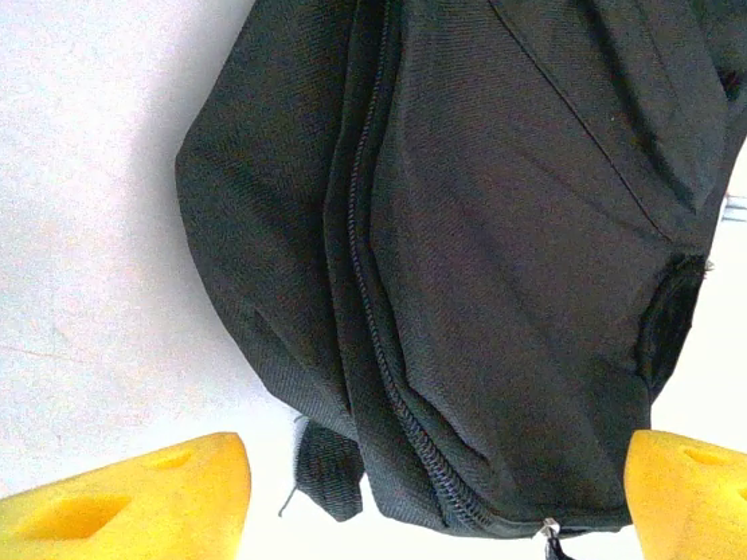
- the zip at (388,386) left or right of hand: Left
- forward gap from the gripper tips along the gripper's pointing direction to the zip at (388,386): 5.7 cm
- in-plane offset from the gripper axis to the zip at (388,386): 1.4 cm to the left / 3.0 cm down
